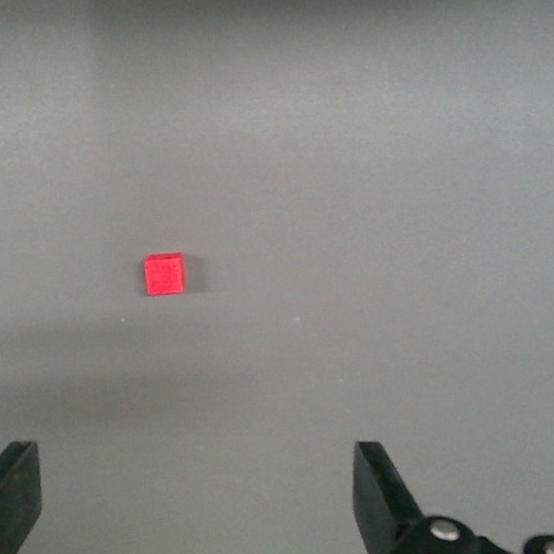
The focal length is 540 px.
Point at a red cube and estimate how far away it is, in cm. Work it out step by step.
Position in the image: (164, 269)
Opposite edges: (162, 253), (166, 294)
Apparent size = √((166 − 162)² + (294 − 253)²) = 41 px
True size ≈ 4.3 cm
Depth = focal length × true size ÷ apparent size = 540 × 4.3 ÷ 41 = 56.6 cm
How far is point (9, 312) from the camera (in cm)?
58.1
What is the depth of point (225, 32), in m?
0.53
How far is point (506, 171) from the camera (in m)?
0.55
